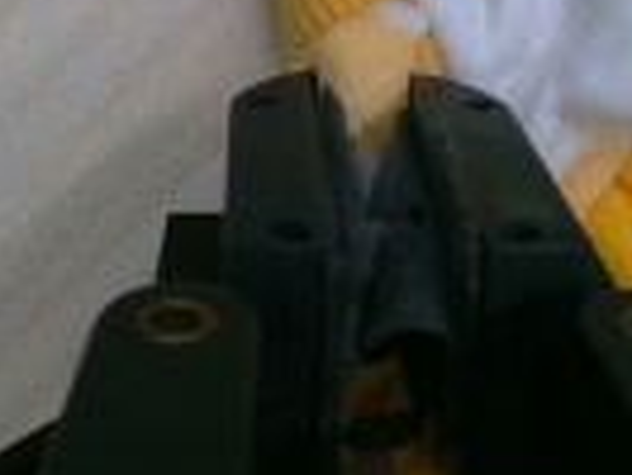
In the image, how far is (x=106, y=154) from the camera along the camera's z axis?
0.375 ft

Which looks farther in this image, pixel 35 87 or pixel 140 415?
pixel 35 87

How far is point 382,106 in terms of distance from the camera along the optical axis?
0.300 feet

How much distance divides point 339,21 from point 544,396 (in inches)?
1.47

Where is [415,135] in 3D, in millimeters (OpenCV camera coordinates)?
(8, -9, 88)

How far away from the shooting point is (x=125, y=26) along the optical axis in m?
0.12

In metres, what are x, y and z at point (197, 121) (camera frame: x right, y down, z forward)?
(-0.014, -0.013, 0.116)

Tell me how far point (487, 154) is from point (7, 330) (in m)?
0.06

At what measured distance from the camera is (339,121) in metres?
0.09

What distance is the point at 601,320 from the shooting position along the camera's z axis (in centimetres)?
7.0

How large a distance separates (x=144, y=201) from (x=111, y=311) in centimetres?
4.5

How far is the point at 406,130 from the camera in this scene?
0.09m

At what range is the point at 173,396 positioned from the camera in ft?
0.21

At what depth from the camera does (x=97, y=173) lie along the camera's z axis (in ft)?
0.37

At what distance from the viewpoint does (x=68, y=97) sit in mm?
115

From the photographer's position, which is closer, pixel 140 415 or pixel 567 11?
pixel 140 415

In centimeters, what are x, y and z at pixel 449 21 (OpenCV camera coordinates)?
(1.1, -1.9, 8.8)

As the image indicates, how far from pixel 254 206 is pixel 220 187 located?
38 millimetres

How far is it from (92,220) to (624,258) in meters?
0.06

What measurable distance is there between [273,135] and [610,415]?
0.116ft
